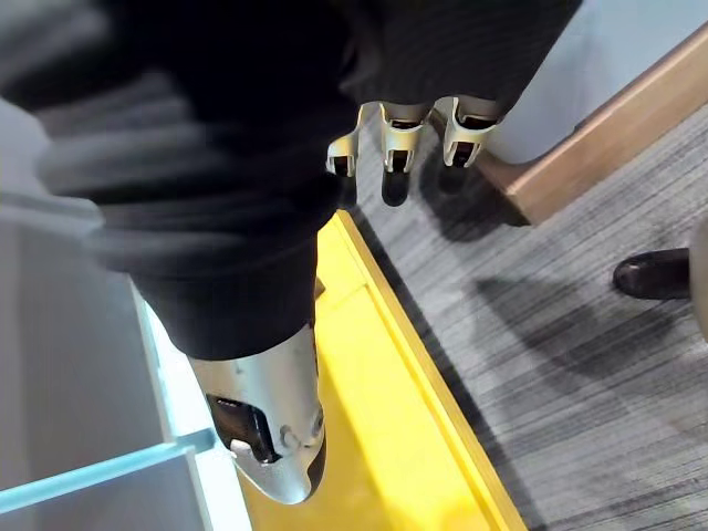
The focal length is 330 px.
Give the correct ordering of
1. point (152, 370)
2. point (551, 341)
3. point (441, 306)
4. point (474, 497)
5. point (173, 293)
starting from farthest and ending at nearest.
point (152, 370) > point (441, 306) > point (551, 341) > point (474, 497) > point (173, 293)

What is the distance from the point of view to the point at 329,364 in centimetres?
55.5

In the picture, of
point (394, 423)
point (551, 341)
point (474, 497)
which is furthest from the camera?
point (551, 341)

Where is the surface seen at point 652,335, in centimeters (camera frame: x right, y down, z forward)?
(44.6, 8.4, 48.5)

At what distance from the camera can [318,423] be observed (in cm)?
8.7

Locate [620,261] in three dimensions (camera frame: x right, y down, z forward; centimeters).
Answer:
(42.1, -2.5, 51.5)

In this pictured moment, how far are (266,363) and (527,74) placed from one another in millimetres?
85

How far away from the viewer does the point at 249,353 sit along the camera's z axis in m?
0.065

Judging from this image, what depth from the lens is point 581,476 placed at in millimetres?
522

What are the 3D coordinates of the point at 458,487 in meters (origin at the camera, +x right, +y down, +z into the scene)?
(0.142, 0.265, 0.423)

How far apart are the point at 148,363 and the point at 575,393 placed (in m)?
1.054

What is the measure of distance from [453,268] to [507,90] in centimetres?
61.6

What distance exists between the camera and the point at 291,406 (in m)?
0.075

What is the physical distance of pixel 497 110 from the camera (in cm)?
10.6

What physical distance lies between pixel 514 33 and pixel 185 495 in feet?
3.702

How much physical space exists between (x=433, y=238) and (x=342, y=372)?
0.340 meters

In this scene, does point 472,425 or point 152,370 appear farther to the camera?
point 152,370

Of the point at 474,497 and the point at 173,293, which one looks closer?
the point at 173,293

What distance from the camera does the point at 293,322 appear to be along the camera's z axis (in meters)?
0.068

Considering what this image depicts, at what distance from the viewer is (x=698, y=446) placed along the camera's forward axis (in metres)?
0.445

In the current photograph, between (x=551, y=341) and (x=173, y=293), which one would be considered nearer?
(x=173, y=293)

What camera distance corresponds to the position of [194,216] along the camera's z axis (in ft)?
0.172
